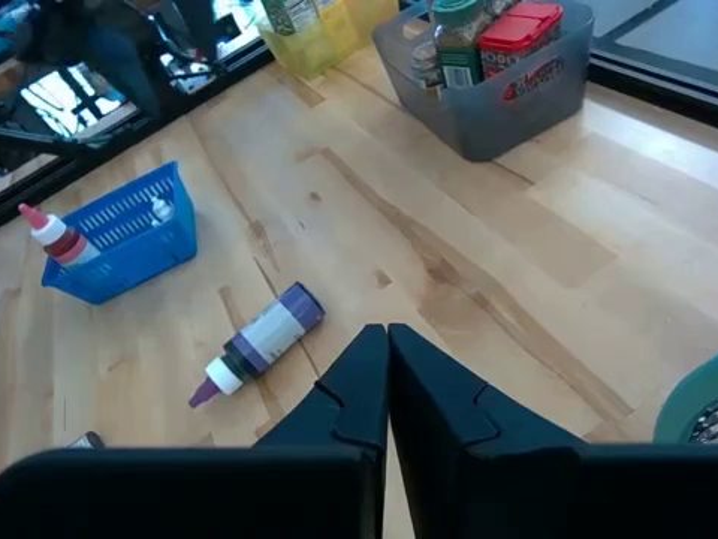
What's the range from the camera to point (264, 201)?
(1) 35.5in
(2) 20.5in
2
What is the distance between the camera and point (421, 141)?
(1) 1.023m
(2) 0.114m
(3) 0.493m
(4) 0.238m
3
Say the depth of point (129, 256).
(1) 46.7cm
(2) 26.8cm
1
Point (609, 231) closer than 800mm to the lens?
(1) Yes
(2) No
1
